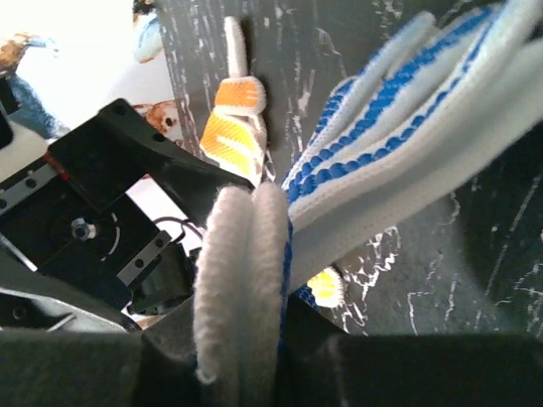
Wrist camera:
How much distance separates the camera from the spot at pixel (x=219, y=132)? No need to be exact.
39 centimeters or so.
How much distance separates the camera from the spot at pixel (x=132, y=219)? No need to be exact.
26 centimeters or so.
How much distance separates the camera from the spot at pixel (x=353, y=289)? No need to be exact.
28 centimeters or so.
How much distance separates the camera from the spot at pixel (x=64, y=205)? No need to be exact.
24 centimeters or so.
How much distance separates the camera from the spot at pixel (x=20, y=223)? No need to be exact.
22 centimeters or so.
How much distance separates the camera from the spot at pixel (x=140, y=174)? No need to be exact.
26 centimeters or so.
